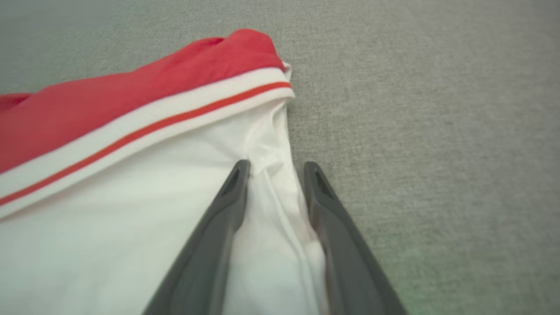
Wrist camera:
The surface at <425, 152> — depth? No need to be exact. It's 4 inches away.
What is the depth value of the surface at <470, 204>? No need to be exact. Somewhere near 3 inches.
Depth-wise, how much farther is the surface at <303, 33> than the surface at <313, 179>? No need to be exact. That's about 2 inches.
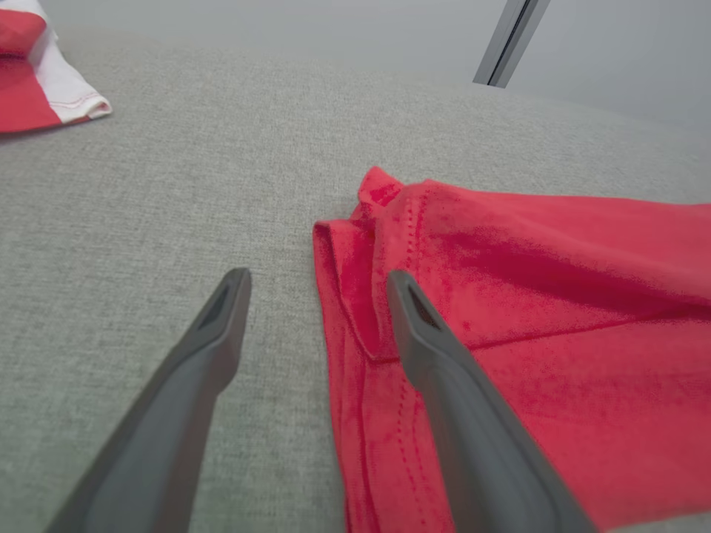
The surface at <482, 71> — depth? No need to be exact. It's 25 inches away.
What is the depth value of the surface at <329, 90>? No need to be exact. Somewhere near 10 inches.
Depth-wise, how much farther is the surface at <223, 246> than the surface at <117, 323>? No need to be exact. That's about 1 inch.
